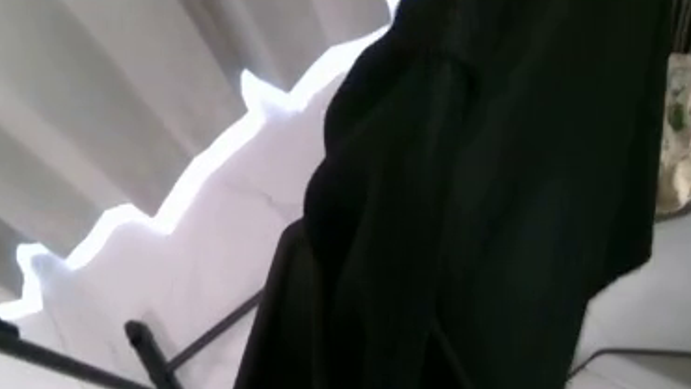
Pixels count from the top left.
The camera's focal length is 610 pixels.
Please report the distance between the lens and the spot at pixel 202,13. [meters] around 1.082 meters
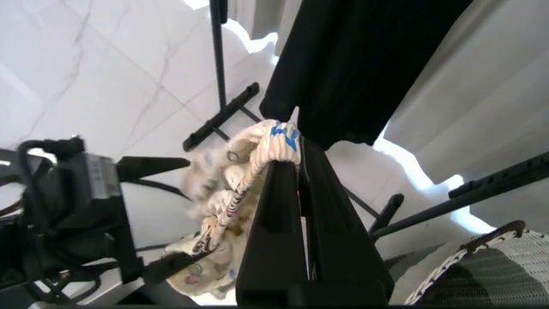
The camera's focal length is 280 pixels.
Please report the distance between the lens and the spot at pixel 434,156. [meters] around 1.036 meters
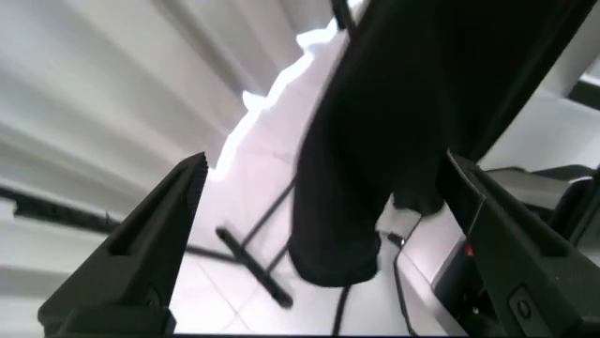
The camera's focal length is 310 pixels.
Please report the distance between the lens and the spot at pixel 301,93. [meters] around 1.279 meters
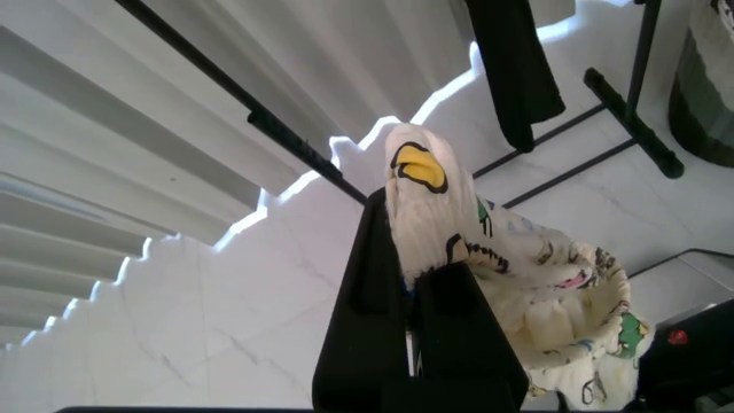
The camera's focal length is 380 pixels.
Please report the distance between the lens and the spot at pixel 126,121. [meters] around 1.046 meters
